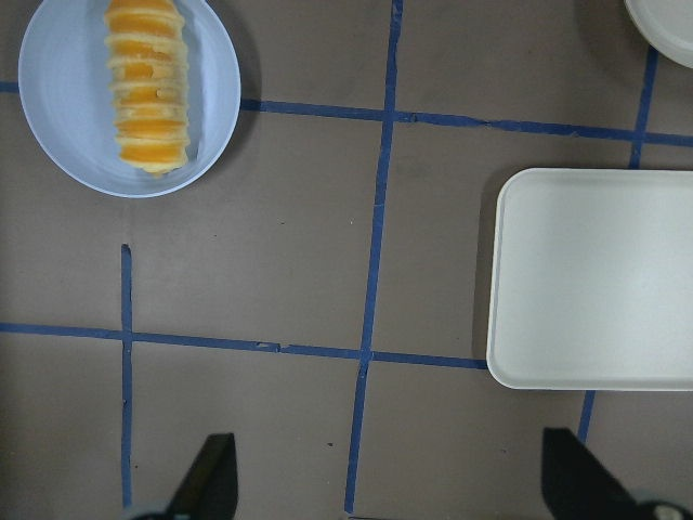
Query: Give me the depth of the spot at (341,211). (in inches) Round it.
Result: Its depth is about 19in.
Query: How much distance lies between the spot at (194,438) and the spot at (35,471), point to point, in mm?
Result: Just about 182mm.
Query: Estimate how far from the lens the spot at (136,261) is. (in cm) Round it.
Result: It's 50cm away.
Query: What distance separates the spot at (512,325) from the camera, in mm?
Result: The spot at (512,325) sits about 504mm away.
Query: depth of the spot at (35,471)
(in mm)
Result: The depth is 544mm.
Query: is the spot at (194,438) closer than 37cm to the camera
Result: No.
